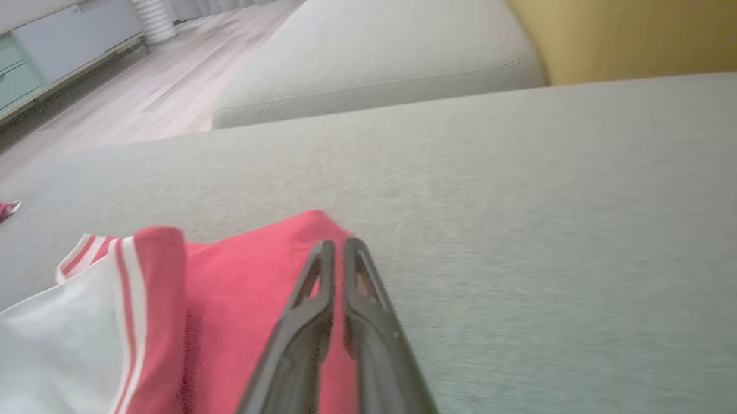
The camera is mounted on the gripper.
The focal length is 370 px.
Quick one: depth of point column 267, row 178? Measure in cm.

About 32.6 centimetres.

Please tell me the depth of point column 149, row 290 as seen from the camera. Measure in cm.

About 15.2 centimetres.

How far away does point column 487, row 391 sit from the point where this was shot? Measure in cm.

About 16.7 centimetres.

